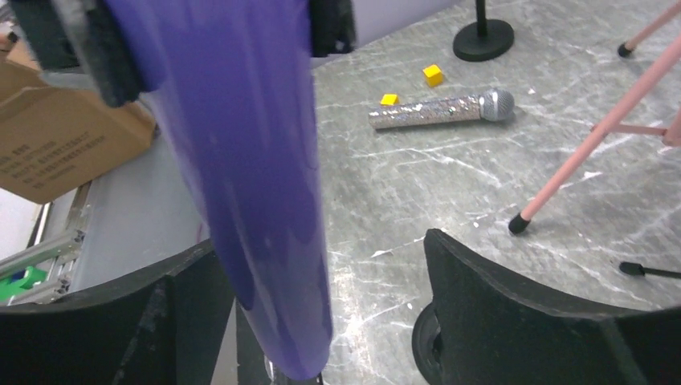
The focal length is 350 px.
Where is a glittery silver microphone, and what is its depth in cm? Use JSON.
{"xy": [488, 106], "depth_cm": 52.8}
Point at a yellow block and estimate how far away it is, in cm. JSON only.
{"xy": [431, 71], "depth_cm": 63.4}
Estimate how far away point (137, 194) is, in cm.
78.2
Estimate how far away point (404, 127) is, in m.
0.62
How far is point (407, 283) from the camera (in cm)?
46.6
